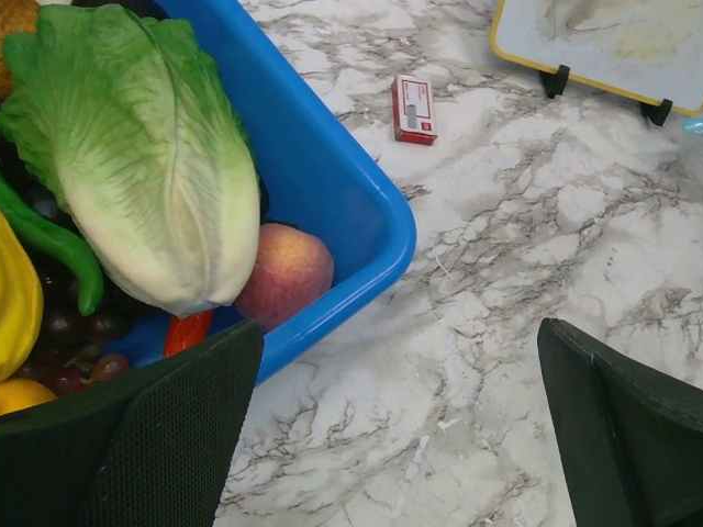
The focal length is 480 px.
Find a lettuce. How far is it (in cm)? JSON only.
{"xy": [119, 121], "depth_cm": 23.4}
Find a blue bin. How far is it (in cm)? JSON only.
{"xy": [335, 197], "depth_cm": 31.0}
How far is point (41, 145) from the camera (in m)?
0.250
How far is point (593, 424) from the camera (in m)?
0.104
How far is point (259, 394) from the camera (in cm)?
33.7
